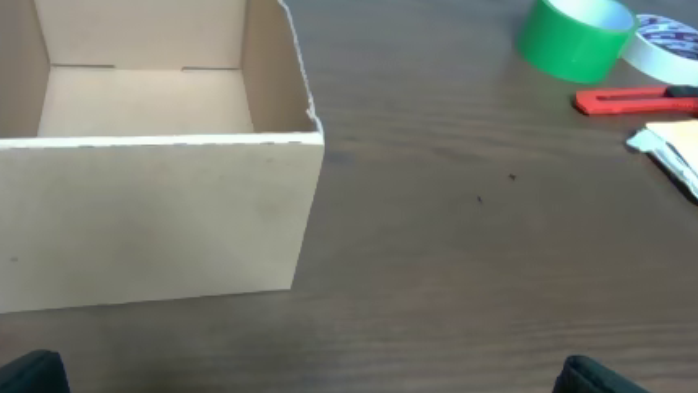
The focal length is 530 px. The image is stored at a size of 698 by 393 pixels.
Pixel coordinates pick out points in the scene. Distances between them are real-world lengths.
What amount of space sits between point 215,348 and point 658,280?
261mm

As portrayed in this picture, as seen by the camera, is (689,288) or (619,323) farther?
(689,288)

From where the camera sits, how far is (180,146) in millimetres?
177

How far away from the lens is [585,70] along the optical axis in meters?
0.466

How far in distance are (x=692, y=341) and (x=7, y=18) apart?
0.399 metres

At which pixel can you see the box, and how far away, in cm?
(135, 220), 19.8 cm

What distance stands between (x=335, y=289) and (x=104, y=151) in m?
0.138

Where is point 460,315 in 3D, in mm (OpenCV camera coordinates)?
(56, 61, 276)

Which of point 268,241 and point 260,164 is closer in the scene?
point 260,164

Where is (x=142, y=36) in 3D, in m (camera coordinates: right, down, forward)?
(-0.136, -0.105, 0.336)

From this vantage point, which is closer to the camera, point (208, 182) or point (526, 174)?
point (208, 182)

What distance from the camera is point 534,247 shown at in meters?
0.322

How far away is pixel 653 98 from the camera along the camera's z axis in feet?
1.545

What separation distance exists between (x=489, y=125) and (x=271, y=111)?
19.0cm

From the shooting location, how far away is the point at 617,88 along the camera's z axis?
480 mm

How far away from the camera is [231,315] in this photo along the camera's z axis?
24.5cm

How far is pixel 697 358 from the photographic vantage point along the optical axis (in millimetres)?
291

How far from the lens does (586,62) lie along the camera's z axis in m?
0.459
